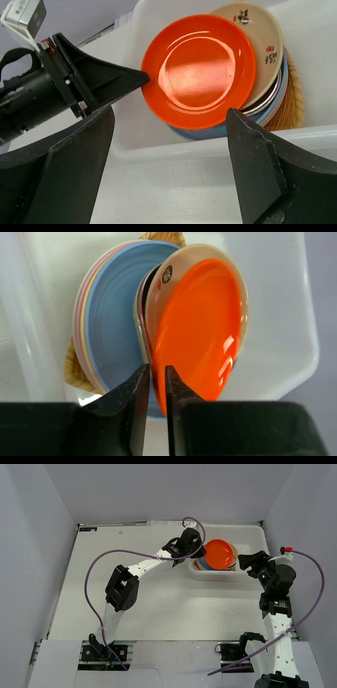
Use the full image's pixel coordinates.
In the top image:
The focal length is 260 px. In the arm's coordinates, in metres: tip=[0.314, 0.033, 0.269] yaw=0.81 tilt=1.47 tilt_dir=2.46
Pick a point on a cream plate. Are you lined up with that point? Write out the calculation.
Cream plate: at (263, 34)
Where the gripper would land if it went straight down: (290, 184)
Gap right in the picture ≈ 0.029 m, after correcting for the viewing angle (in raw pixels, the point is left of the landing spot)
Gap up in the picture ≈ 0.152 m
Picture right, in the arm's axes = (cos(yaw), sin(yaw)) = (cos(0.81), sin(0.81)) = (0.689, 0.724)
Picture up, in the arm's axes = (-sin(yaw), cos(yaw)) = (-0.724, 0.689)
Move = gap right × picture right + gap up × picture up = 0.029 × (0.689, 0.724) + 0.152 × (-0.724, 0.689) = (-0.090, 0.126) m
Goal = tip + move = (0.314, 0.033) + (-0.090, 0.126) = (0.224, 0.159) m
Length of the move = √((-0.090)² + 0.126²) = 0.155 m
Lined up (within 0.02 m)? 0.155 ≥ 0.02, so no
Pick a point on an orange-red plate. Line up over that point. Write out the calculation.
Orange-red plate: at (198, 71)
Where the gripper would land if it went straight down: (290, 184)
Gap right in the picture ≈ -0.057 m
Gap up in the picture ≈ 0.125 m
Picture right, in the arm's axes = (cos(yaw), sin(yaw)) = (cos(0.81), sin(0.81)) = (0.689, 0.724)
Picture up, in the arm's axes = (-sin(yaw), cos(yaw)) = (-0.724, 0.689)
Move = gap right × picture right + gap up × picture up = -0.057 × (0.689, 0.724) + 0.125 × (-0.724, 0.689) = (-0.130, 0.045) m
Goal = tip + move = (0.314, 0.033) + (-0.130, 0.045) = (0.184, 0.078) m
Length of the move = √((-0.130)² + 0.045²) = 0.138 m
Lined up already (within 0.02 m)? 0.138 ≥ 0.02, so no
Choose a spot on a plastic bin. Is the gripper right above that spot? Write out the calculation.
Plastic bin: at (200, 150)
Where the gripper would land if it went straight down: (290, 184)
Gap right in the picture ≈ -0.057 m
Gap up in the picture ≈ 0.022 m
Picture right, in the arm's axes = (cos(yaw), sin(yaw)) = (cos(0.81), sin(0.81)) = (0.689, 0.724)
Picture up, in the arm's axes = (-sin(yaw), cos(yaw)) = (-0.724, 0.689)
Move = gap right × picture right + gap up × picture up = -0.057 × (0.689, 0.724) + 0.022 × (-0.724, 0.689) = (-0.055, -0.026) m
Goal = tip + move = (0.314, 0.033) + (-0.055, -0.026) = (0.259, 0.007) m
Length of the move = √((-0.055)² + (-0.026)²) = 0.061 m
Lined up (within 0.02 m)? 0.061 ≥ 0.02, so no
